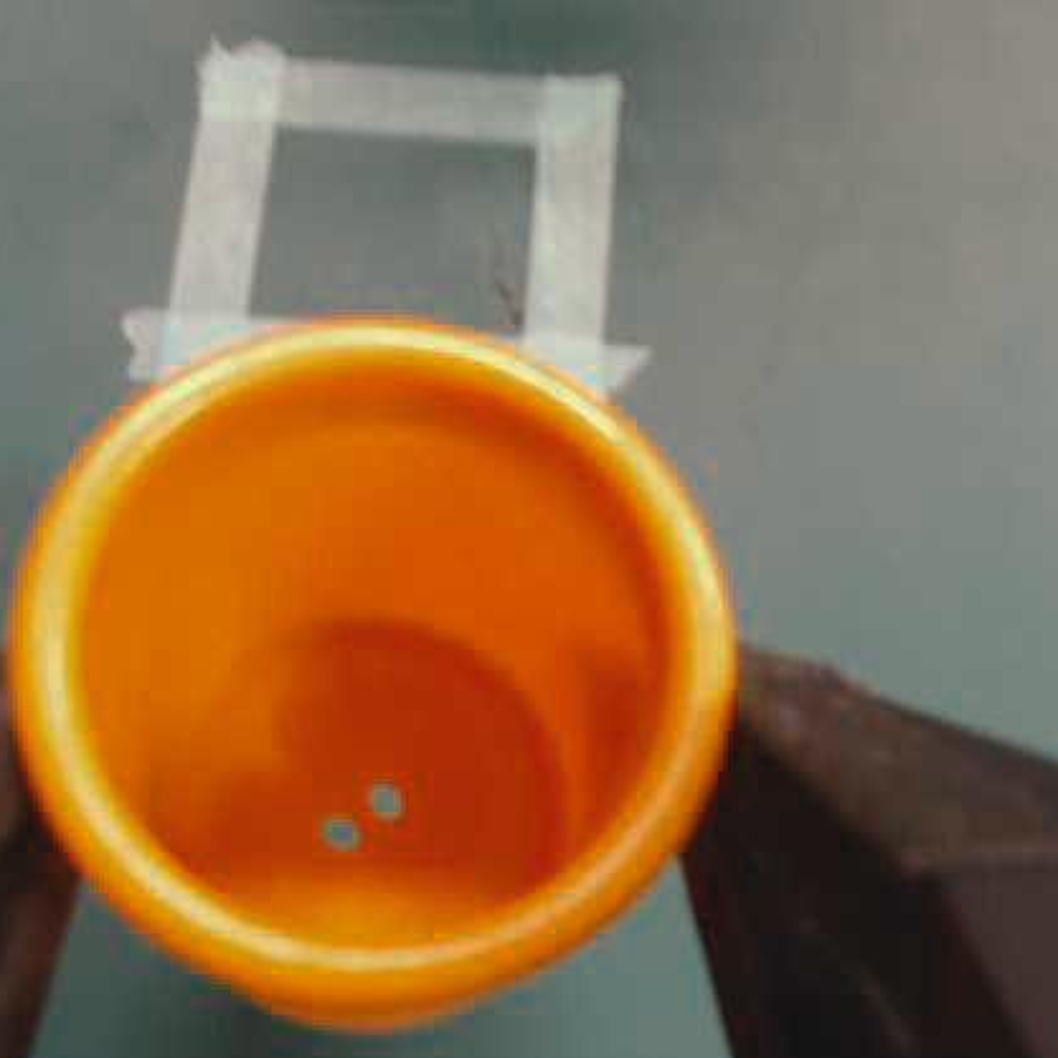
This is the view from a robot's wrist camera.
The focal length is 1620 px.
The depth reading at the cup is 16.3 cm.
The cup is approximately 5.7 cm in width.
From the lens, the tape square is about 22.5 cm away.
